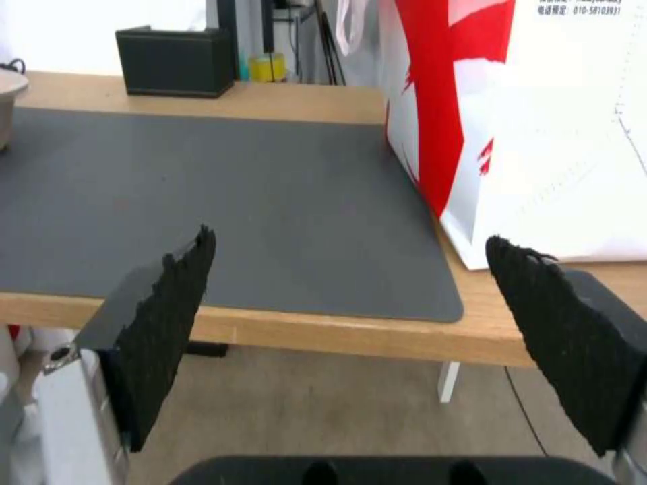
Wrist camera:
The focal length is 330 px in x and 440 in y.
the depth at the mat at (x=236, y=196) (cm)? Just the number.
Answer:
40.5
What's the camera's distance to the spot at pixel (x=218, y=327) (cm)? Just the number.
Answer:
28.1
Find the depth of the spot at pixel (x=199, y=423). In cm, please. Just the number.
Answer:
108.0
Please tell me the depth of the bag at (x=539, y=135) as seen from the camera. In cm, please. Just the number.
Answer:
26.6
